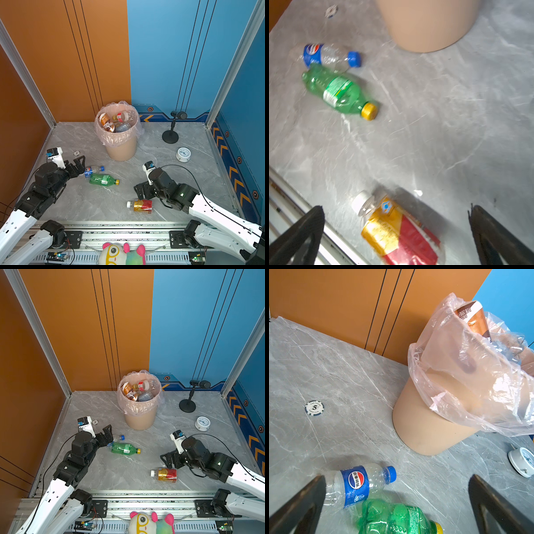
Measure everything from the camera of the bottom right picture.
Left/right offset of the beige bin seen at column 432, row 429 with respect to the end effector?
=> right: 3.0 inches
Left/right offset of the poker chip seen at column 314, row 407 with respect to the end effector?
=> left: 7.6 inches
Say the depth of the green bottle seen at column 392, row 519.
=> around 9.2 inches
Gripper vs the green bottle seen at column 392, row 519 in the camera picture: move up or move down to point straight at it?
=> down
